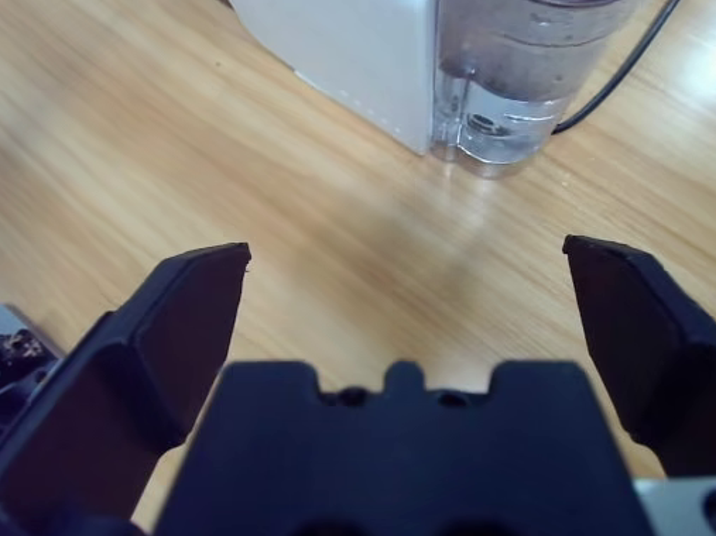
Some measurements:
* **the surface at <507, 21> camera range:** 15.0 cm.
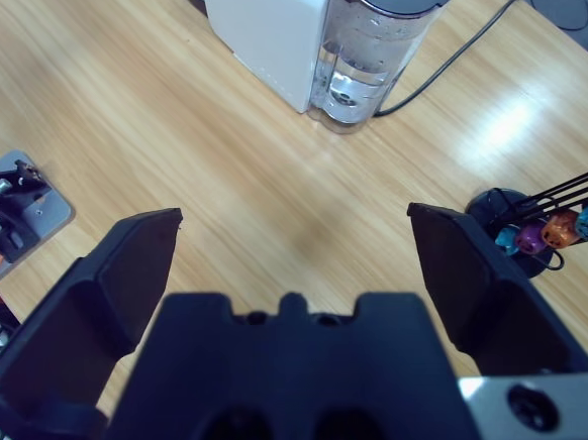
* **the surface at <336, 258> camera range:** 33.6 cm.
